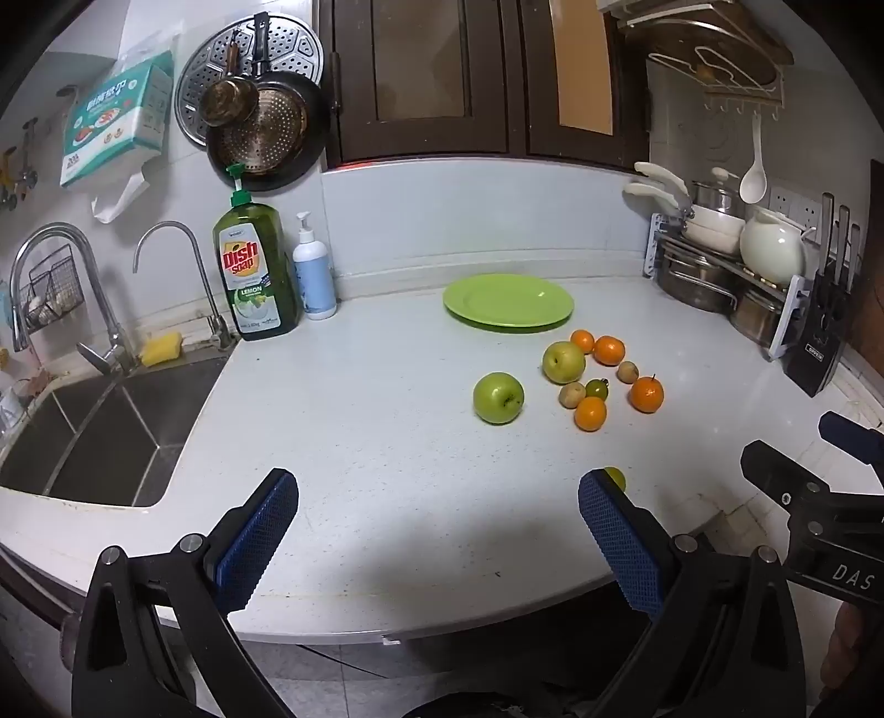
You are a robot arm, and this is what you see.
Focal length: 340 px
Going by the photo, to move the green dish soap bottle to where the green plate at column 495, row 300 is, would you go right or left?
Right
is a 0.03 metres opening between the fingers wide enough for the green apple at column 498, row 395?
No
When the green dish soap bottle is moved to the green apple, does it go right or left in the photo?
Right
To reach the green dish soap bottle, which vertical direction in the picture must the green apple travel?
Up
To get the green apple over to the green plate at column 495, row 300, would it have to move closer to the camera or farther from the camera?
Farther
